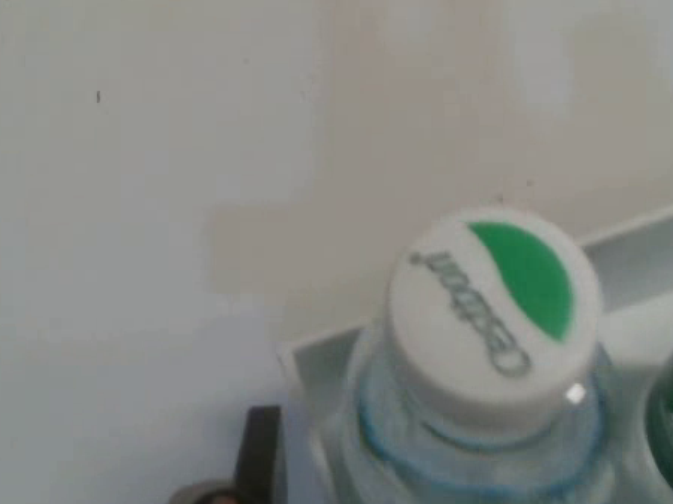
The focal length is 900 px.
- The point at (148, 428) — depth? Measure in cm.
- 32.2 cm
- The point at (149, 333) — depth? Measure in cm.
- 33.7 cm
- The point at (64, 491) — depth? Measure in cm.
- 31.5 cm
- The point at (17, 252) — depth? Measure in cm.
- 35.6 cm
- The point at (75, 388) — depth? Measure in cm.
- 33.1 cm
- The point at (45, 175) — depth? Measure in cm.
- 37.0 cm
